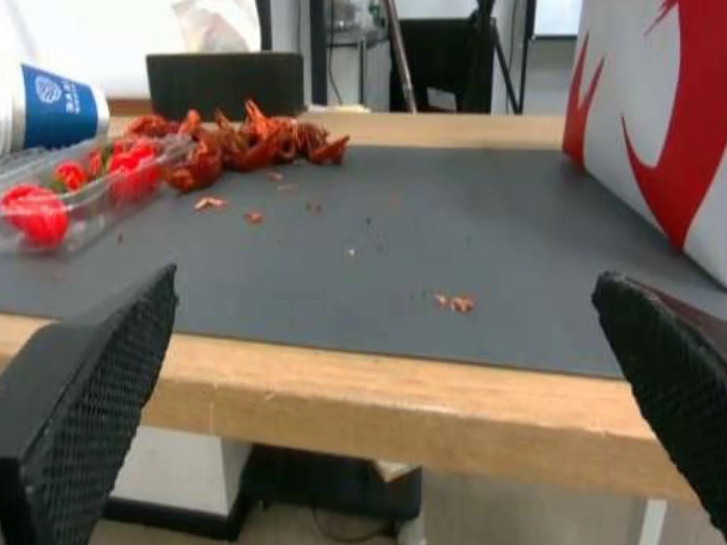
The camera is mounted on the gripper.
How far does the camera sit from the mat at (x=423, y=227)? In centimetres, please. About 37.6 centimetres.
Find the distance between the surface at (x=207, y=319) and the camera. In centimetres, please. About 26.5 centimetres.
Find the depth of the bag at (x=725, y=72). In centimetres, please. About 27.8 centimetres.
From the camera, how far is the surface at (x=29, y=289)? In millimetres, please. About 294 millimetres.
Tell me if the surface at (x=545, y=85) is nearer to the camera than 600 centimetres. Yes.
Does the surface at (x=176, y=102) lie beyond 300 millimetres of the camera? Yes.
